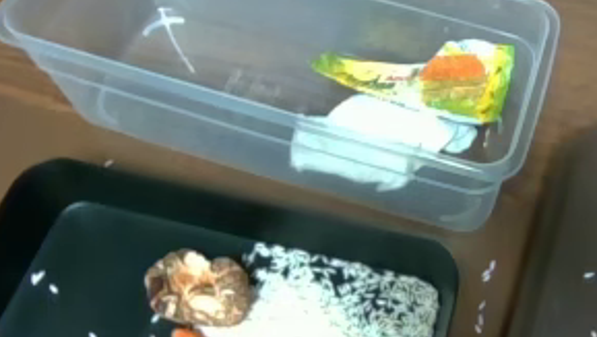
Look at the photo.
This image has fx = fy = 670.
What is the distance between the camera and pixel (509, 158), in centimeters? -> around 33.8 cm
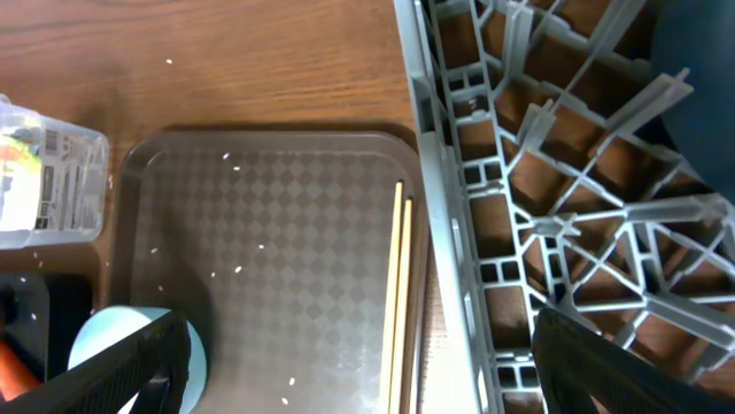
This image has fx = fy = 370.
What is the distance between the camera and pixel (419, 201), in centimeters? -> around 27.5 cm
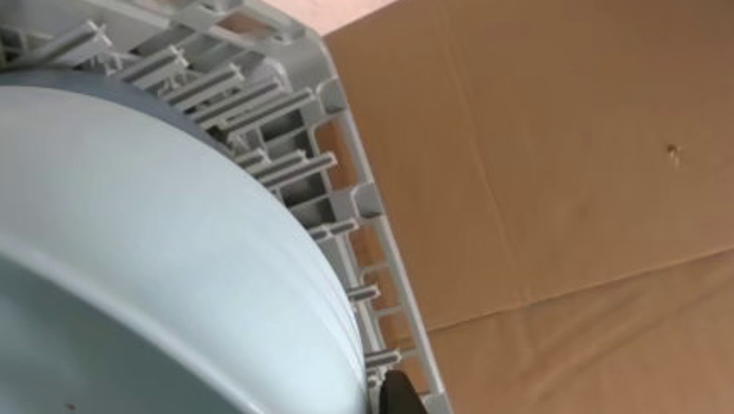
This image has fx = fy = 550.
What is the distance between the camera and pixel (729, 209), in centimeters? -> around 56.1 cm
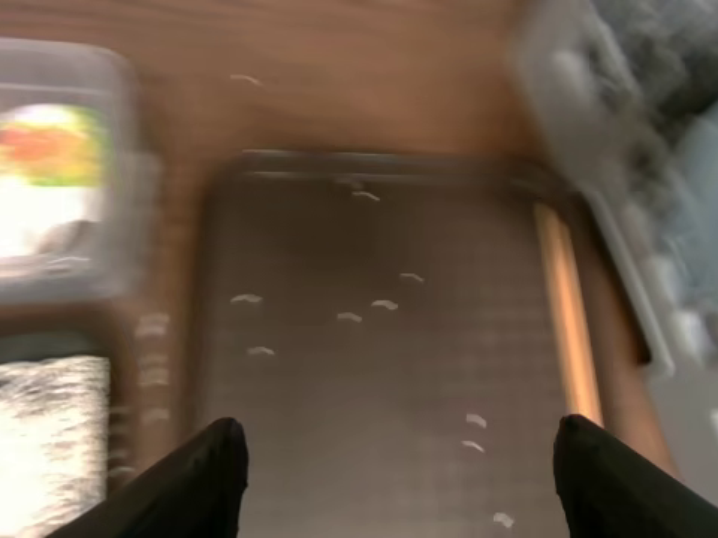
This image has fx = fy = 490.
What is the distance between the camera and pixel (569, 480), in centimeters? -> around 8.5 cm
